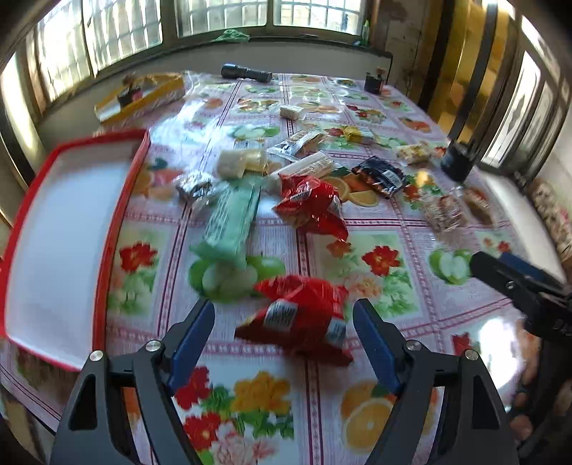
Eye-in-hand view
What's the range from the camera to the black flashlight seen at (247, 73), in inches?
about 19.1 in
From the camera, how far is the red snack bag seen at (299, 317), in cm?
about 12.0 cm
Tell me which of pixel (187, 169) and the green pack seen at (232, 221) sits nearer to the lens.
the green pack seen at (232, 221)
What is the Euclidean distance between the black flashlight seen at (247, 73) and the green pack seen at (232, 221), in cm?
about 55.3 cm
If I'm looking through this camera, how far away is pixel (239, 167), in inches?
about 9.5 in
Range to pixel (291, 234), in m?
about 0.213 m
